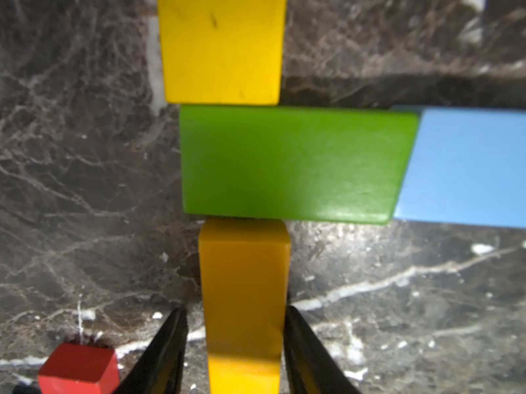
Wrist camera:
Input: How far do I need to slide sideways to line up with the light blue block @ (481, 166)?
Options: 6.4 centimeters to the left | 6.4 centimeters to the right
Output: 6.4 centimeters to the right
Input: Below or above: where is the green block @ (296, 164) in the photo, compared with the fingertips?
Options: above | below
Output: above
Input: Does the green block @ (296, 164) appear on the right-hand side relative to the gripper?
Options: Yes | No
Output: Yes
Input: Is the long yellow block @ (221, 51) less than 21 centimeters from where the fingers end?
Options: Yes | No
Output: Yes
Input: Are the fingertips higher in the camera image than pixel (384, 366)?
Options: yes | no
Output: yes
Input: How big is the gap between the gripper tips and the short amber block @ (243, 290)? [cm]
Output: 2.8 centimeters
